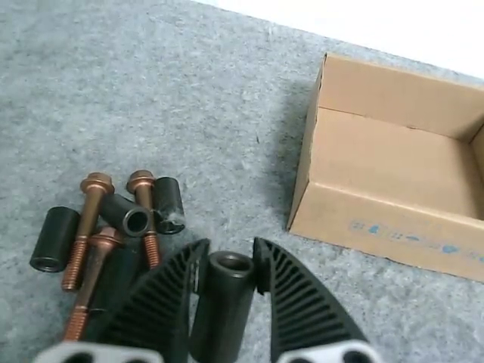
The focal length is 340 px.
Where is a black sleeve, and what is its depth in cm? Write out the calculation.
Position in the image: (224, 298)
Endpoints: (198, 302), (248, 315)
Size in pixels = √((248 - 198)² + (315 - 302)²) = 52 px
Real size ≈ 1.9 cm
Distance from the camera = focal length × real size / size in pixels = 340 × 1.9 / 52 = 12.4 cm
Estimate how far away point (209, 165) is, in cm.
26.1
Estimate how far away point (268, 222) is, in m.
0.234
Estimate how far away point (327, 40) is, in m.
0.417
